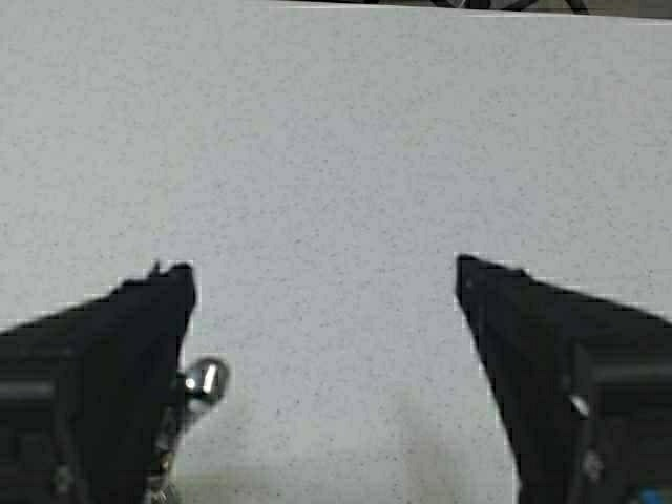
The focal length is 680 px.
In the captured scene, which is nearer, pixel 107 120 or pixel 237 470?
pixel 237 470

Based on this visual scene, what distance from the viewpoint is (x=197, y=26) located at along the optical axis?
1.802 ft

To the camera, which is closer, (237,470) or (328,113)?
(237,470)

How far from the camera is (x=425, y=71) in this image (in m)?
0.518

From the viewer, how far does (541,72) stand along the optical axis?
1.693 feet

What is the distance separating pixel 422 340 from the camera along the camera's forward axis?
0.389 m

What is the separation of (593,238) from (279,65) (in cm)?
26.6

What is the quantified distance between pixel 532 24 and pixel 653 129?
0.455 feet

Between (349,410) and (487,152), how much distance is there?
20.6cm

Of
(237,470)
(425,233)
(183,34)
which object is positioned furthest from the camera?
(183,34)

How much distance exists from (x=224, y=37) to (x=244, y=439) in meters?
0.326

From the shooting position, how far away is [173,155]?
1.549 feet

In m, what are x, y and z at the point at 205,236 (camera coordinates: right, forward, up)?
(-0.103, 0.434, 0.001)

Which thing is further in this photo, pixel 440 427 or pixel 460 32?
pixel 460 32

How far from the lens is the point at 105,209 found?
1.455 feet

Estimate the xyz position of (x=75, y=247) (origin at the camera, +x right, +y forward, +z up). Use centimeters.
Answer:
(-18.2, 42.4, -0.6)

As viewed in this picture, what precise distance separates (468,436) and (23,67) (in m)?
0.431

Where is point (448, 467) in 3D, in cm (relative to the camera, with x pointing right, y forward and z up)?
(4.3, 34.8, -11.8)

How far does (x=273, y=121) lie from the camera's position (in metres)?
0.489

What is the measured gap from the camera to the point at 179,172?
46.4 cm

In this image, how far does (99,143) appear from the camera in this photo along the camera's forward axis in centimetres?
47.8

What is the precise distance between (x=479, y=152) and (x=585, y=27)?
0.167 metres

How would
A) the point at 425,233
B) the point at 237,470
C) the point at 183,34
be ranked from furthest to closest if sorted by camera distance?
the point at 183,34 → the point at 425,233 → the point at 237,470
